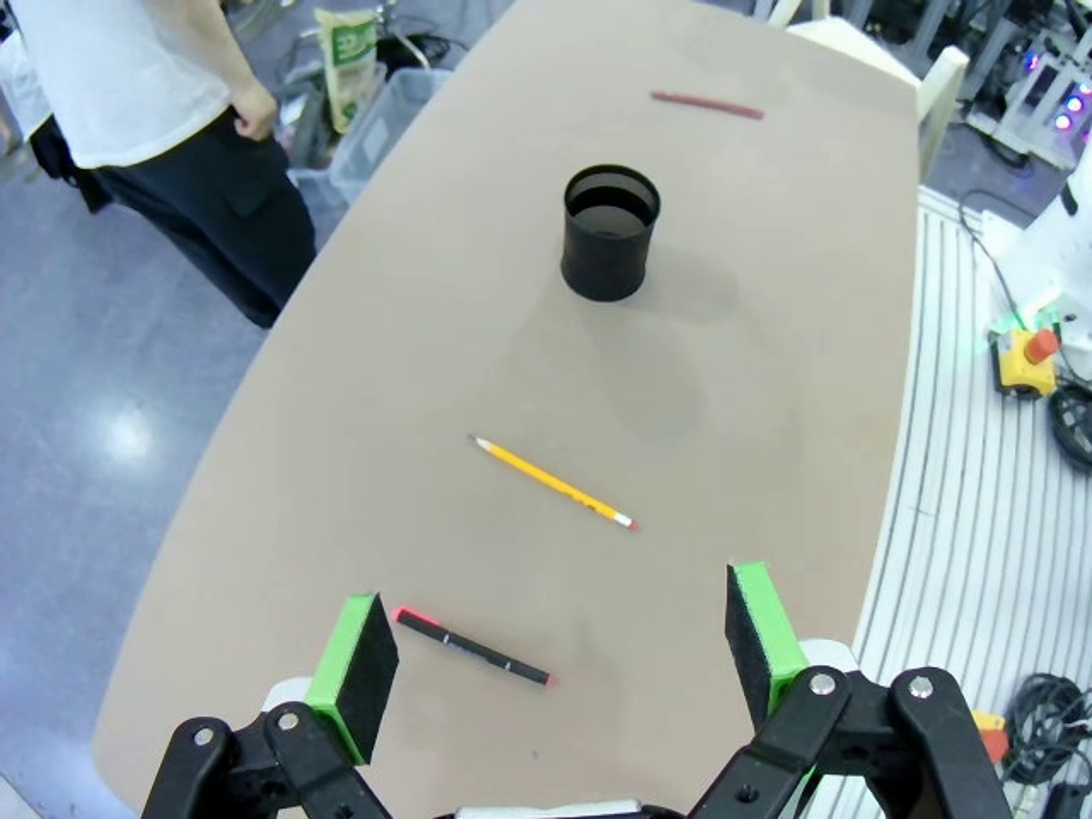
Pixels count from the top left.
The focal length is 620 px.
Tell me how wide the pen holder at pixel (x=611, y=205) is.
Options: 20mm | 38mm | 74mm | 10mm
74mm

What is the Euclidean distance between the pencil at pixel (x=490, y=447) and the black pen at pixel (x=412, y=618)?
Options: 104mm | 156mm
156mm

